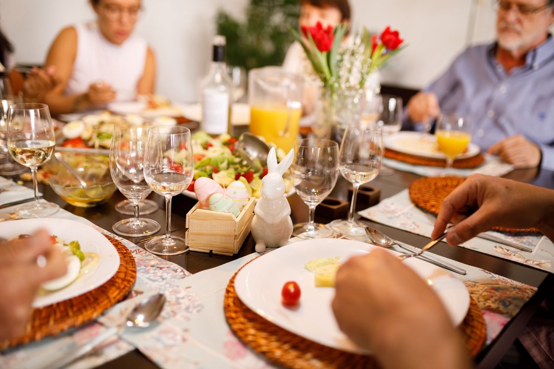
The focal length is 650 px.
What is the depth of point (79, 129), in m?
1.313
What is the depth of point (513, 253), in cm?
97.9
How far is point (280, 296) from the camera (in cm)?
78.2
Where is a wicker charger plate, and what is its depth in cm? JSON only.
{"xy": [437, 194], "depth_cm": 120.2}
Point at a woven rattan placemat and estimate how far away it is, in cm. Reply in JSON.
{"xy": [312, 350], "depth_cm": 70.2}
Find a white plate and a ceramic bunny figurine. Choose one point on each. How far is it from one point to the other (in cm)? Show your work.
White plate: at (318, 300), depth ≈ 78.8 cm
Ceramic bunny figurine: at (272, 206), depth ≈ 90.7 cm
Difference in the image plane ≈ 12.3 cm
Depth difference = 90.7 - 78.8 = 11.9 cm
Total distance = √(difference in the image plane² + depth difference²) = √(12.3² + 11.9²) = 17.1 cm
